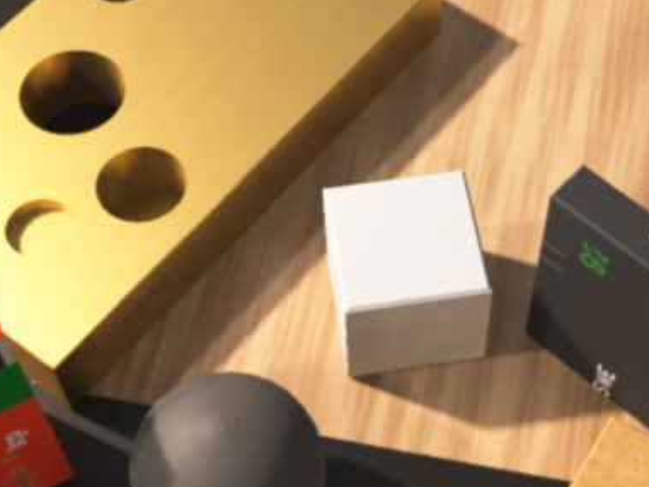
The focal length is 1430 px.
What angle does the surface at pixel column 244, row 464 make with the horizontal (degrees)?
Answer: 24
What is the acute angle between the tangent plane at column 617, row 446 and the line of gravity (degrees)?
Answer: 90
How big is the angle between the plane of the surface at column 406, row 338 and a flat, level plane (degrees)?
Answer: 90
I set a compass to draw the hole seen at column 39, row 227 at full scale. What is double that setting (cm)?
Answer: 2
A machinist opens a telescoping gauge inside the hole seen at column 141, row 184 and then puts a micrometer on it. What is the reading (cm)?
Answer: 3
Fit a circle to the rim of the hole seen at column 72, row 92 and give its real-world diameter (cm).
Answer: 4
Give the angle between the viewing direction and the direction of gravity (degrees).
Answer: 32
